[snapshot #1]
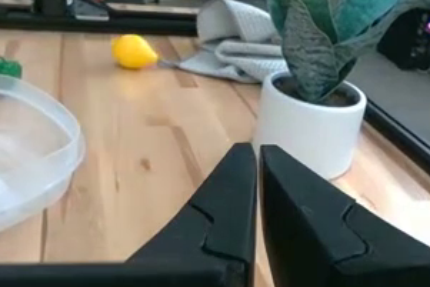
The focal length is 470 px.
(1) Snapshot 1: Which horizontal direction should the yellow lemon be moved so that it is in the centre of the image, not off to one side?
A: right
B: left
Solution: A
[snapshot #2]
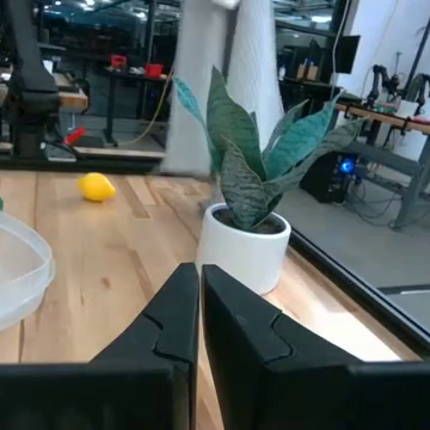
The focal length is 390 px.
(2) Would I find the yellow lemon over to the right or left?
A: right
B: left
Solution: B
